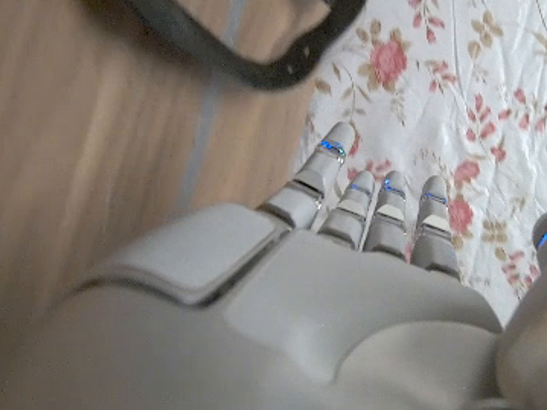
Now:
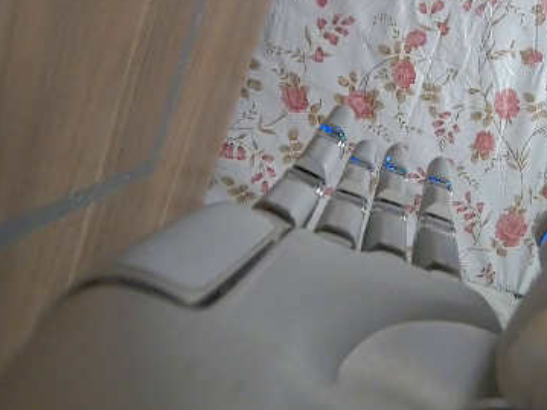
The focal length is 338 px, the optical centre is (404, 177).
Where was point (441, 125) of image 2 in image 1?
[513, 270]
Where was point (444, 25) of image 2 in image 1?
[499, 149]
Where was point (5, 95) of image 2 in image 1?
out of view
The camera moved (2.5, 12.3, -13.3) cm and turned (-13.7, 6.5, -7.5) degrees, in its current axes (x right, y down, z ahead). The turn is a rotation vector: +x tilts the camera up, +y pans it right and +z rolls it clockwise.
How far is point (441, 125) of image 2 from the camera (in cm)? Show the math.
Match in image 1: (513, 270)
Lens distortion: small, but non-square pixels can throw off triangulation
Depth by eye: about 72.0 cm
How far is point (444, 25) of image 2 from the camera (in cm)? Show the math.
Match in image 1: (499, 149)
Lens distortion: small, but non-square pixels can throw off triangulation
Depth by eye: about 66.3 cm
